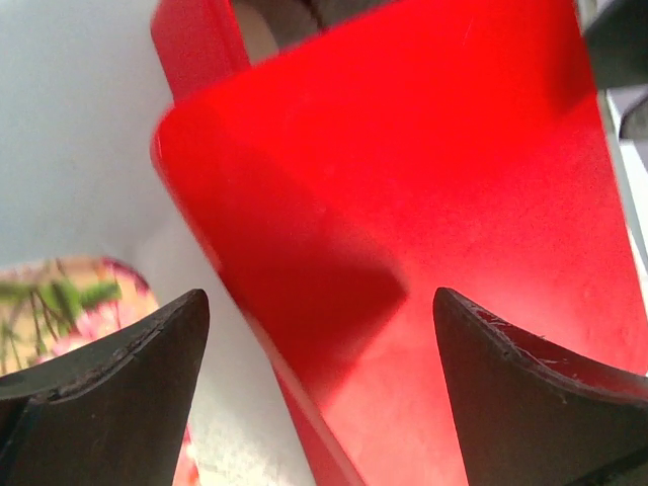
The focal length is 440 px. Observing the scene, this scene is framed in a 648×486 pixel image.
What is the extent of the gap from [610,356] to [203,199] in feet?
0.741

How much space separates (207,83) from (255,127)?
3.9 centimetres

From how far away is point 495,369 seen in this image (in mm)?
96

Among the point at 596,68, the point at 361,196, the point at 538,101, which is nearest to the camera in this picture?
the point at 361,196

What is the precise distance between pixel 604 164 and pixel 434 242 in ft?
0.396

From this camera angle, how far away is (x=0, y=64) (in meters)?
0.151

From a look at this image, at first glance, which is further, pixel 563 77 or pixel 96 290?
pixel 563 77

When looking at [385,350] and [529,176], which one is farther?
[529,176]

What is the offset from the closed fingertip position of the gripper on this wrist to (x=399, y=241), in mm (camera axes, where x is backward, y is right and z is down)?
(-3, 28, -19)

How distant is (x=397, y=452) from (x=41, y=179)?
159 millimetres

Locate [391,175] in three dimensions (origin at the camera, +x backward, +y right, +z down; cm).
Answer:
(-15.0, 2.3, -2.3)

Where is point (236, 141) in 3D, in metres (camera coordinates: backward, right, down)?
(-0.123, -0.025, -0.029)

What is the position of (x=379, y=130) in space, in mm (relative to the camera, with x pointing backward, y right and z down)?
(-147, 19, -38)

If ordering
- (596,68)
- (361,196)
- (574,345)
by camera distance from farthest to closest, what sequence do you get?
1. (596,68)
2. (574,345)
3. (361,196)

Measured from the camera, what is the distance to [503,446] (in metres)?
0.092

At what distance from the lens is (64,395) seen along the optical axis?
0.067 meters

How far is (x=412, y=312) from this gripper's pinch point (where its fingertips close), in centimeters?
3.4

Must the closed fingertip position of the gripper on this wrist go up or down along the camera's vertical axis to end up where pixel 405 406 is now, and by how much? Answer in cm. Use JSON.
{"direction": "down", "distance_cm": 4.0}

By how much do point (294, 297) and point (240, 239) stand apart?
0.024m

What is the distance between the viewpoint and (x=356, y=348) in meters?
0.144

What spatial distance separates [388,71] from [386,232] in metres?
0.055

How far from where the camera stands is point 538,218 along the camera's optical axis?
0.191 m

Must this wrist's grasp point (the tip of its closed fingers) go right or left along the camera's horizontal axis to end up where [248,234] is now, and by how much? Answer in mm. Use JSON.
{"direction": "left", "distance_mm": 20}

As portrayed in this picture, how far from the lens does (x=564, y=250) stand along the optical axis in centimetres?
20.2

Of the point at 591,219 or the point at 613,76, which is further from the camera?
the point at 613,76

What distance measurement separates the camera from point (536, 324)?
0.193m

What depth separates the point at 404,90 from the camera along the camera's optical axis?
15.2 cm
